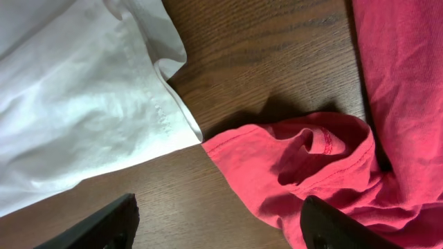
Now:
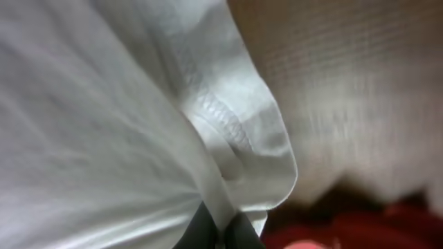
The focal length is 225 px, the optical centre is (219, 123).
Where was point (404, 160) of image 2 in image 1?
[313, 83]
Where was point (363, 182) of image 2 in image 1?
[292, 101]
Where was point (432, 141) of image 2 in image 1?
[325, 69]
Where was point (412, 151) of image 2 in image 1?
[316, 77]
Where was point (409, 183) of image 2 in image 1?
[324, 102]
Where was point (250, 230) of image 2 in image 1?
on the gripper
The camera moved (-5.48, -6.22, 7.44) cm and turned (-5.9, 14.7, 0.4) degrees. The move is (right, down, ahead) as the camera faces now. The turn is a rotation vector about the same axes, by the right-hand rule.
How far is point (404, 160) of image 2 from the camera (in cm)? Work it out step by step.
Same point in image 1: (313, 83)
Lens distortion: small
With the camera's turn undone = (313, 83) rotated by (5.9, -14.7, -0.4) degrees = (251, 62)
Disparity in x = 251 - 404 = -153 px
Pixels from centre = 251 - 219 = 32 px
Depth = (focal length * move right - pixels from centre * move ahead) / disparity = (225 * (-5.48) - 32 * 7.44) / (-153) = (-1233 - 238.08) / (-153) = -1471.08 / (-153) = 9.6 cm
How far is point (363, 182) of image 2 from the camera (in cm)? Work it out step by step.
Same point in image 1: (292, 101)
Lens distortion: small
With the camera's turn undone = (292, 101) rotated by (5.9, -14.7, -0.4) degrees = (232, 78)
Disparity in x = 232 - 363 = -131 px
Pixels from centre = 232 - 219 = 13 px
Depth = (focal length * move right - pixels from centre * move ahead) / disparity = (225 * (-5.48) - 13 * 7.44) / (-131) = (-1233 - 96.72) / (-131) = -1329.72 / (-131) = 10.2 cm
